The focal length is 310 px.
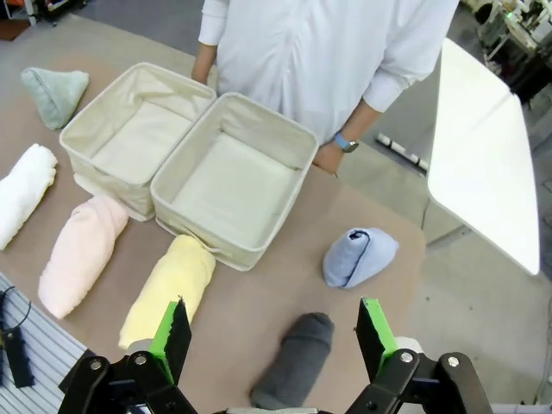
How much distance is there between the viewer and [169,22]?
2.160 metres

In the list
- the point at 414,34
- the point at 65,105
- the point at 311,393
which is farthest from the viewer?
the point at 65,105

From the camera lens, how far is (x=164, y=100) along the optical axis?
2.270ft

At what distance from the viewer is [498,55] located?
3.254 metres

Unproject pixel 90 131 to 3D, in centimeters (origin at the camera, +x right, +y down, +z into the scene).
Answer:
(-38.9, -17.4, 56.2)

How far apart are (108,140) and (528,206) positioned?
1485 millimetres

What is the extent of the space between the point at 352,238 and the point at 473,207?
652 millimetres

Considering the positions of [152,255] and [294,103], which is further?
[294,103]

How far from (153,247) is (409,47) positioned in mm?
634

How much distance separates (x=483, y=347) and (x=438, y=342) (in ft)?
1.574

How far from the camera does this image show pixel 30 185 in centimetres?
49.7

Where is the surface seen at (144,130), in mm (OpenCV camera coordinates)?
(-306, -195, 666)

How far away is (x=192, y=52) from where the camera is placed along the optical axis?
6.766ft

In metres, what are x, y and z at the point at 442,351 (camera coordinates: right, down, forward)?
(1.038, 0.857, 1.629)

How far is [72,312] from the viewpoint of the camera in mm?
487

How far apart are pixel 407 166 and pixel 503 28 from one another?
11.491 ft

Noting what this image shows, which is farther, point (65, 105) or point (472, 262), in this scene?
point (472, 262)

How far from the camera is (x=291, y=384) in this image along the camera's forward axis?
0.473 meters

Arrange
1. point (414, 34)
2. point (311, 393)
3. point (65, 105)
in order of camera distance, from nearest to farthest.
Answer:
1. point (414, 34)
2. point (311, 393)
3. point (65, 105)

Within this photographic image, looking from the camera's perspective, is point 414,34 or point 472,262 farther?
point 472,262

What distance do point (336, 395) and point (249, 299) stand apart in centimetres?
26.6

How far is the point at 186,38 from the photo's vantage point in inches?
83.49

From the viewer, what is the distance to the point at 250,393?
1.683 ft
